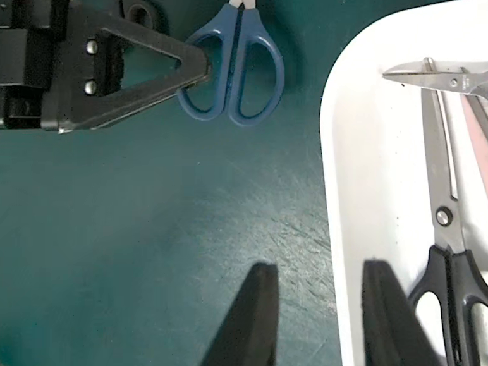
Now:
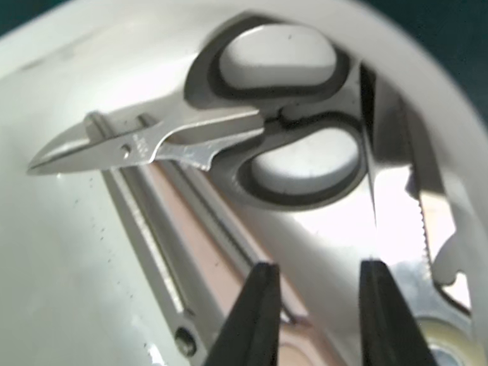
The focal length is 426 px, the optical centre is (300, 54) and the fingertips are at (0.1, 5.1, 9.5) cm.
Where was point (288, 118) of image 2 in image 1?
out of view
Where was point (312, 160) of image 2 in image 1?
out of view
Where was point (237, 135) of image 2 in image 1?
out of view
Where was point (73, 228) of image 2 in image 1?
[382, 123]
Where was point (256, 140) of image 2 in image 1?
out of view
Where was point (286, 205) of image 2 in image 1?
out of view
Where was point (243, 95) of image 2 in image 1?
out of view
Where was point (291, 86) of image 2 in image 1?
out of view
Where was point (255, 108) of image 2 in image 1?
out of view
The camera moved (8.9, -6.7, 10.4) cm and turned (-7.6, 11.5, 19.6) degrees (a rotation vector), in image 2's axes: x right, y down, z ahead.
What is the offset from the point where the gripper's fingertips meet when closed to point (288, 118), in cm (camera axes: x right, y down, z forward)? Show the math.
Match in image 1: out of view, so can't triangulate
Depth by eye ≈ 12.7 cm
Right of the camera = (x - centre x) * depth / focal length = (288 - 300) * 12.7 / 426 = -0.4 cm
Down from the camera = (y - centre y) * depth / focal length = (118 - 54) * 12.7 / 426 = 1.9 cm
From the fingertips = (right, down, depth) - fingertips = (-0.4, 1.9, 12.7) - (0.1, 5.1, 9.5) = (-0.5, -3.2, 3.2) cm
Between the fingers? no
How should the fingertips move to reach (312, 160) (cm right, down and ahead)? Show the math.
Match in image 1: out of view, so can't triangulate
Depth by eye ≈ 13.1 cm
Right of the camera ≈ 0.4 cm
Down from the camera ≈ 3.1 cm
From the fingertips = (right, down, depth) - fingertips = (0.4, 3.1, 13.1) - (0.1, 5.1, 9.5) = (0.3, -2.0, 3.6) cm
Between the fingers? no
